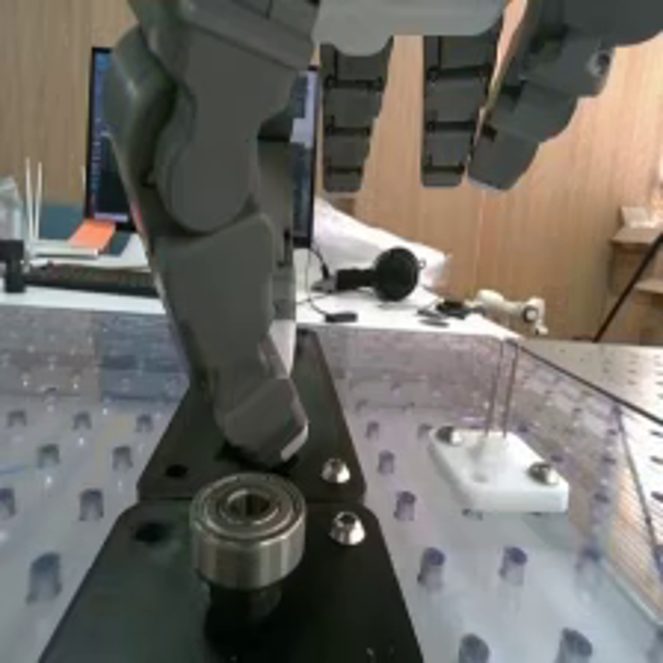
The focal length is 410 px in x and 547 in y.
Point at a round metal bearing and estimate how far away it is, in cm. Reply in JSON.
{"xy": [250, 525], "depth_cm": 7.9}
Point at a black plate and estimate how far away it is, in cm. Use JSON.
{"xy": [347, 593], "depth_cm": 8.8}
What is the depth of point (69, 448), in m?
0.148
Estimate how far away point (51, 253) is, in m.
1.159
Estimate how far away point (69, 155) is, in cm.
246.2
